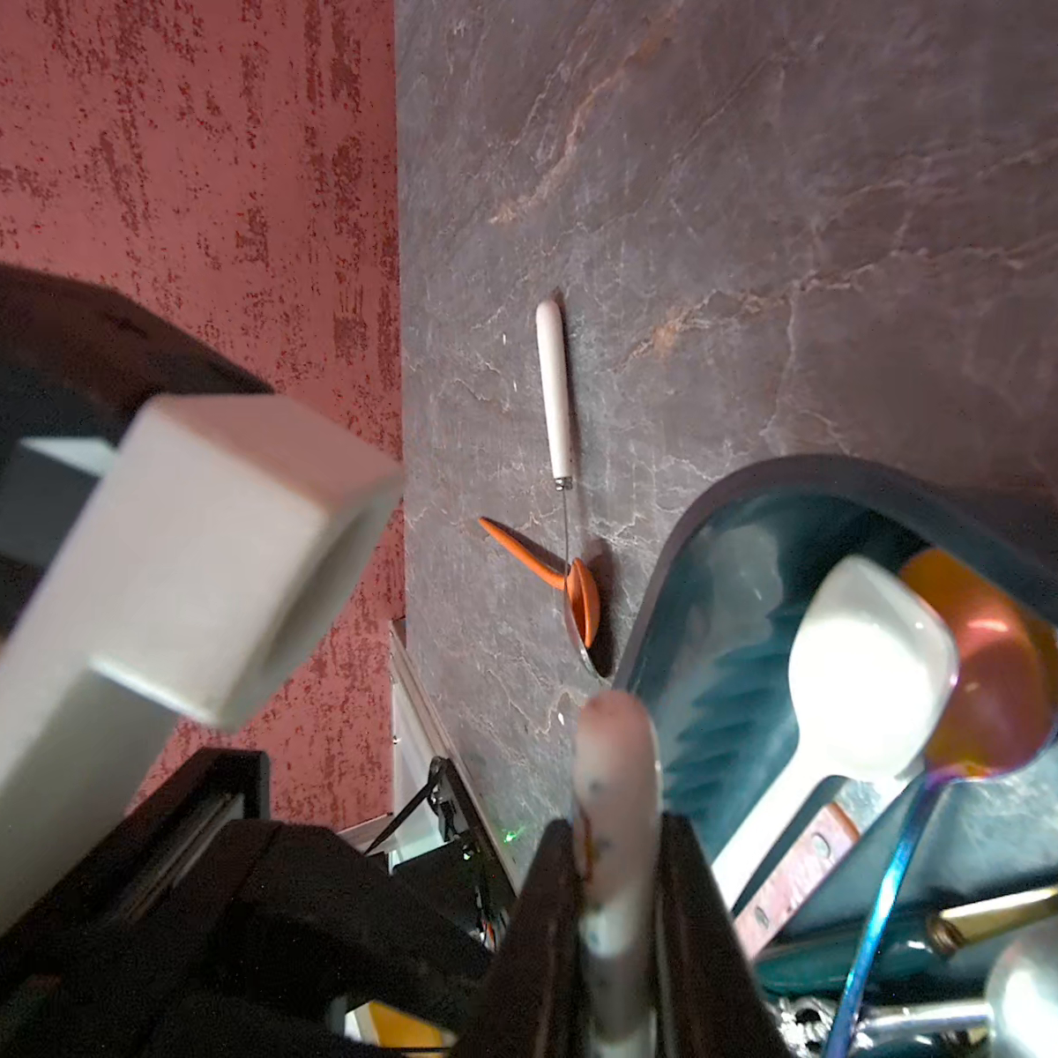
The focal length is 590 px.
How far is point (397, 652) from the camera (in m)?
0.70
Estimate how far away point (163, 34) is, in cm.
44.2
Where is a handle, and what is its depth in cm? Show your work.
Position in the image: (614, 759)
Edges: (581, 873), (654, 875)
Span in pixels = sqrt((654 - 581)^2 + (875 - 873)^2) = 73 px
Actual span: about 1.0 cm
Distance = focal length * actual span / span in pixels = 590 * 1.0 / 73 = 8.1 cm
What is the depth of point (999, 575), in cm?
7.6
